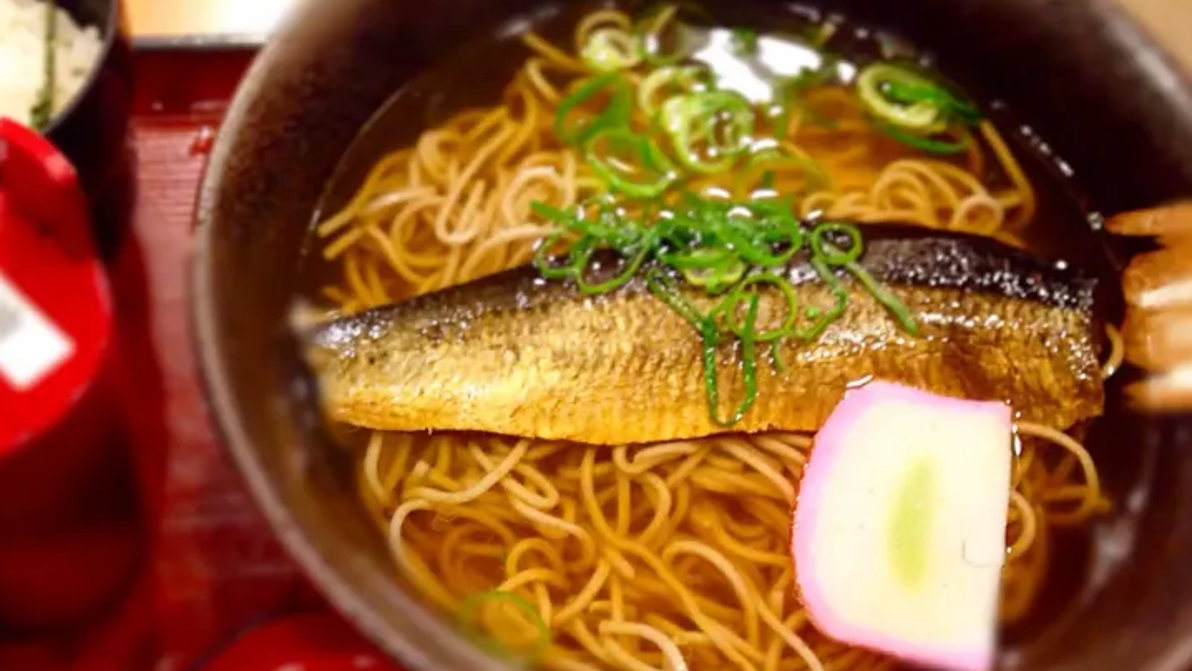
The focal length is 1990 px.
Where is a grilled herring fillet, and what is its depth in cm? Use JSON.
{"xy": [658, 352], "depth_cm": 36.4}
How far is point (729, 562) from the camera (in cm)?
35.9
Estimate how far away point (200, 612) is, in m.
0.458
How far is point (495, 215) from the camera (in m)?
0.397
